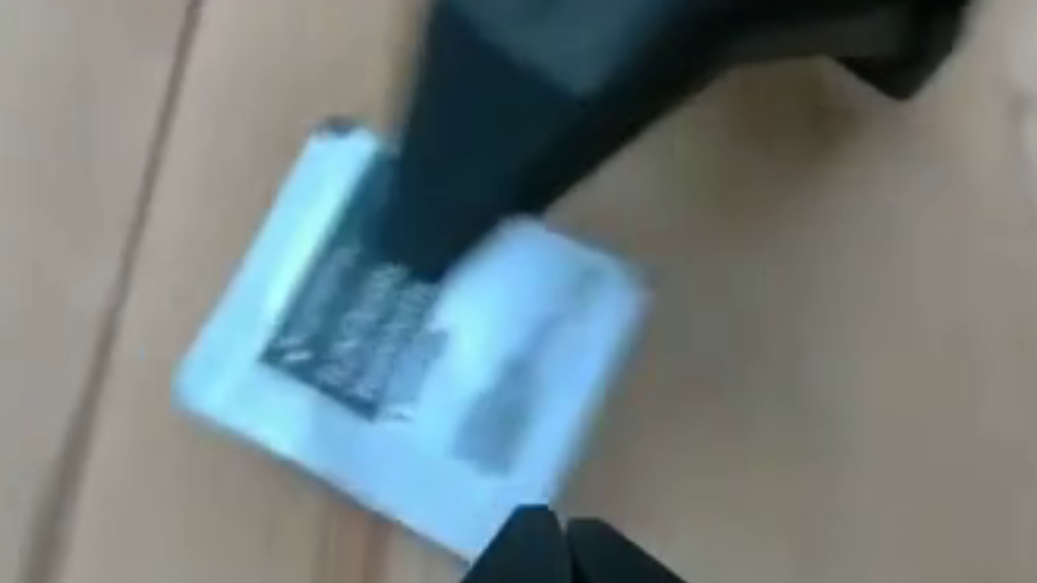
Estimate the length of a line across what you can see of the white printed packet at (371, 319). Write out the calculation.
Physical size ≈ 5.7 cm
Endpoints: (248, 256), (583, 430)
Size in the image = √((583 - 248)² + (430 - 256)²) = 377 px
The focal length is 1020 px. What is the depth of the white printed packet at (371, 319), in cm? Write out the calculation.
Depth = focal length × physical size / size in the image = 1020 × 5.7 / 377 = 15.4 cm
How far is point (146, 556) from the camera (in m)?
0.14
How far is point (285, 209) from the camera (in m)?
0.15
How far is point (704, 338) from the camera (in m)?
0.18
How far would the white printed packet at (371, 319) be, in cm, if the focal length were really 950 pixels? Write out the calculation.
Depth = focal length × physical size / size in the image = 950 × 5.7 / 377 = 14.4 cm
